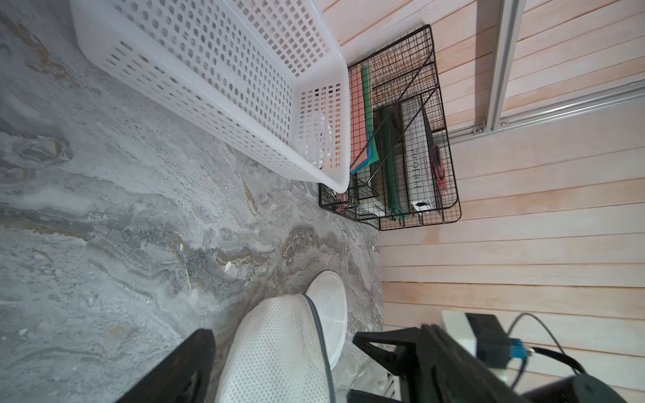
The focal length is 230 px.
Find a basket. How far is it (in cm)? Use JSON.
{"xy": [401, 192], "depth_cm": 57.6}
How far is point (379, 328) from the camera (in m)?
0.679
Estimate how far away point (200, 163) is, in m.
0.267
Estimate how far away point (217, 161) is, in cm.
28.7
